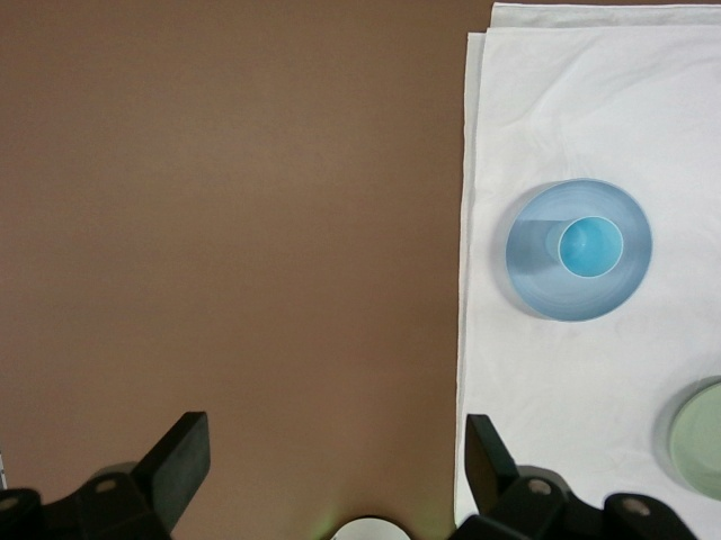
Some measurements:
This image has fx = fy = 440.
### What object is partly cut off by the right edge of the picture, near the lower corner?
A pale green dish

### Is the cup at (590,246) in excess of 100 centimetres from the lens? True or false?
false

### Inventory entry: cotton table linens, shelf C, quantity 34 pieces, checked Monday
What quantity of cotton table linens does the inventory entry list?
34 pieces

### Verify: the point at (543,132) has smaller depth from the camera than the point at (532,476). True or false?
false

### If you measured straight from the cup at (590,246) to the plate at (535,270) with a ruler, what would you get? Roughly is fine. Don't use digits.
eight centimetres

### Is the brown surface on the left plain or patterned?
Plain

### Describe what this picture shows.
A view from above of a brown surface and a white cloth holding a blue cup on a blue plate and part of a green dish, with two black gripper fingers at the bottom.

